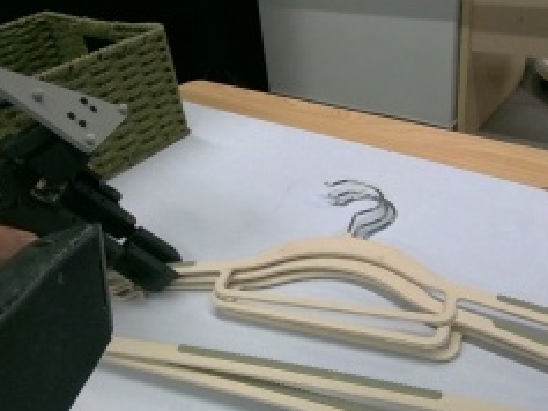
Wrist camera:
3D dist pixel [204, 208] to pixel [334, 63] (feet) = 4.7
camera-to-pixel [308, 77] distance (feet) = 6.1
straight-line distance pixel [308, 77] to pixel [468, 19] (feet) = 2.0
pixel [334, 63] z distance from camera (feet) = 5.8
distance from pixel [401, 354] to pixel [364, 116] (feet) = 1.2
